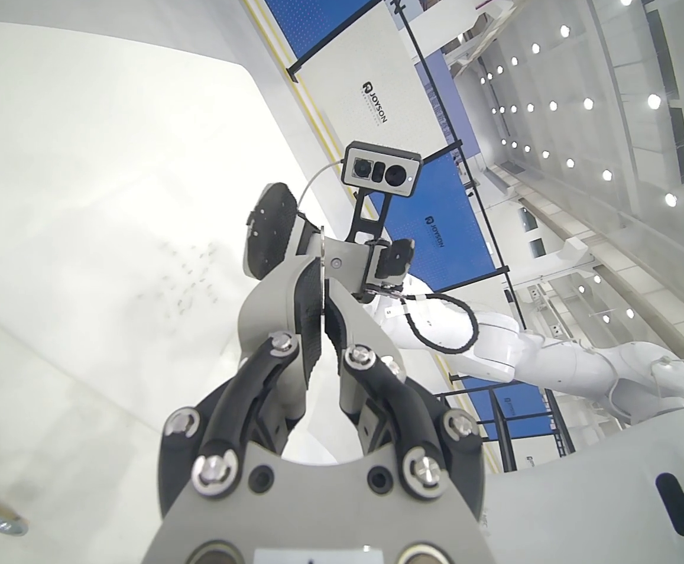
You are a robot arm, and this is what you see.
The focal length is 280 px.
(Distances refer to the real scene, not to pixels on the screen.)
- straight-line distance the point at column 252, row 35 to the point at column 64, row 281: 9.7 feet
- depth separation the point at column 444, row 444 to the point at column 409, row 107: 8.5 feet
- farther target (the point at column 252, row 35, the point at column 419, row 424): the point at column 252, row 35
